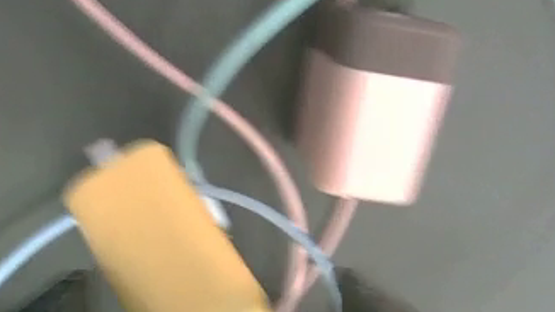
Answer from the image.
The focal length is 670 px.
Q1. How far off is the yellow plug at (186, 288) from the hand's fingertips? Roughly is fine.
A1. Approximately 2 cm.

